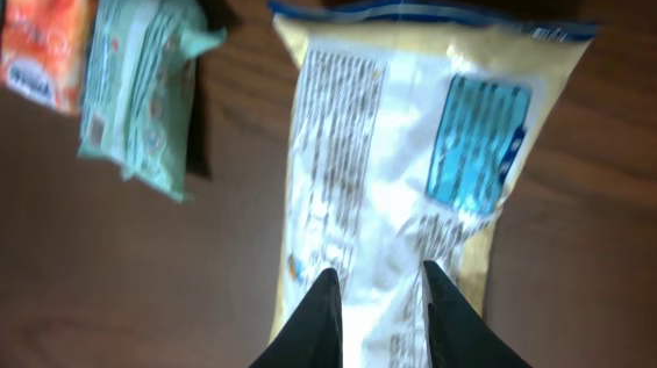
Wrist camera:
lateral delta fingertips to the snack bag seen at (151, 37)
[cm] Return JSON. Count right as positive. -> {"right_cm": -11.0}
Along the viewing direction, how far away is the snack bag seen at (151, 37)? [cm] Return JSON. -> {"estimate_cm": 18.9}
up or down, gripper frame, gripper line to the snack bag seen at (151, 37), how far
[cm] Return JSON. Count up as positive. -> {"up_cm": 4.8}
